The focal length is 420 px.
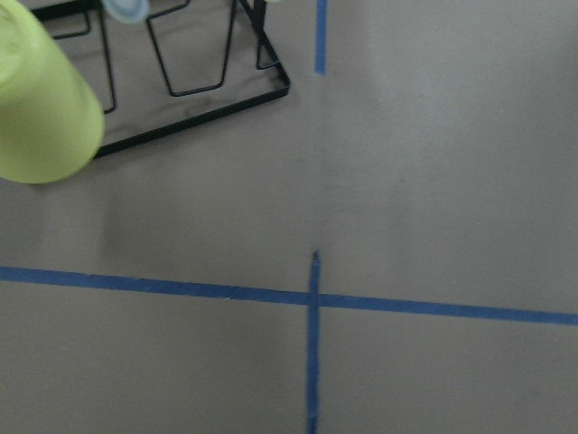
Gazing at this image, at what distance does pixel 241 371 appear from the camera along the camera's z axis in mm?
306

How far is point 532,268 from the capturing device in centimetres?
37.1

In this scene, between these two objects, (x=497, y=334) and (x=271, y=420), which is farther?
(x=497, y=334)

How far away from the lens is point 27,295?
294mm

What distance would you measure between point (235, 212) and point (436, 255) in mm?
174

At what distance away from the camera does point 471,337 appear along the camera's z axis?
34.4 centimetres

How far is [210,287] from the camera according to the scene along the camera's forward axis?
318 mm

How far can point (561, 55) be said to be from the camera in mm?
448

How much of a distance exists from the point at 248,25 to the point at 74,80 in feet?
0.699

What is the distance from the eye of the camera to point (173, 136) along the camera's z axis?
13.52 inches

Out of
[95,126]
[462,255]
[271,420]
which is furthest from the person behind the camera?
[462,255]

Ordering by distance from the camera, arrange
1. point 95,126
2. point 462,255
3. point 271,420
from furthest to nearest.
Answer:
point 462,255 → point 271,420 → point 95,126

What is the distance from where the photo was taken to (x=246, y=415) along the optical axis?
299mm

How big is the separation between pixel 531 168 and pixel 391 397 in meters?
0.252

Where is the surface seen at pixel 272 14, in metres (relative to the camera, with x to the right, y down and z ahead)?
(-0.016, -0.192, 0.393)

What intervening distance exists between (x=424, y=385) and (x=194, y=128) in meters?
0.276

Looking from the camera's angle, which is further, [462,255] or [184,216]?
[462,255]

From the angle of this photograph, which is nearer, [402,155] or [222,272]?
[222,272]

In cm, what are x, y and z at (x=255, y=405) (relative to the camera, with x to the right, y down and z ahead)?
(-2.5, 13.4, 30.2)

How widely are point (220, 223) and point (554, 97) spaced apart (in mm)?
364

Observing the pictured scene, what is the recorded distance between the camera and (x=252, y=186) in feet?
1.131

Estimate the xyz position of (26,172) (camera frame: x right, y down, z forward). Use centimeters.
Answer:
(-14.3, -2.6, 22.9)

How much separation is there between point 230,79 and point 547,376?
1.201ft
